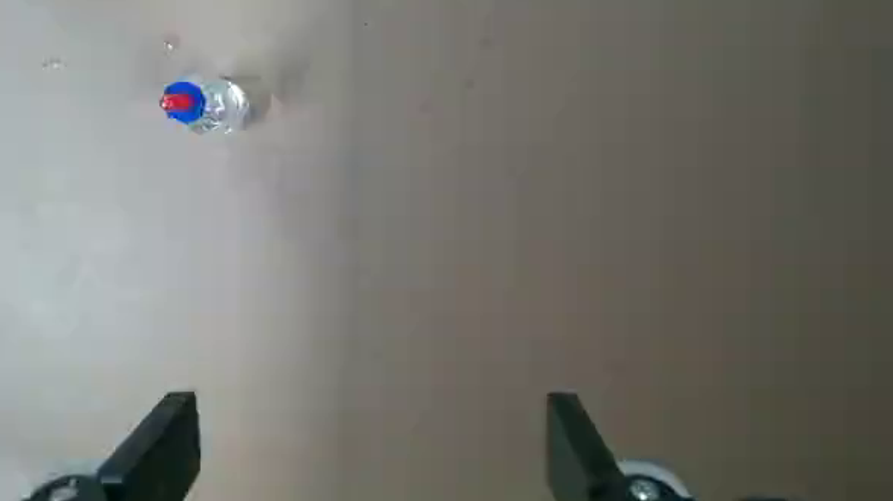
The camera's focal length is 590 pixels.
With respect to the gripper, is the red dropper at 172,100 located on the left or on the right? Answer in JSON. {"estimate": "left"}
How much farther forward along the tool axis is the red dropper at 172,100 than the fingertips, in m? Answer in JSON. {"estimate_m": 0.354}
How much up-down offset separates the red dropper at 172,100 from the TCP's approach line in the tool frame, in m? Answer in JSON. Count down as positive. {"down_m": -0.093}
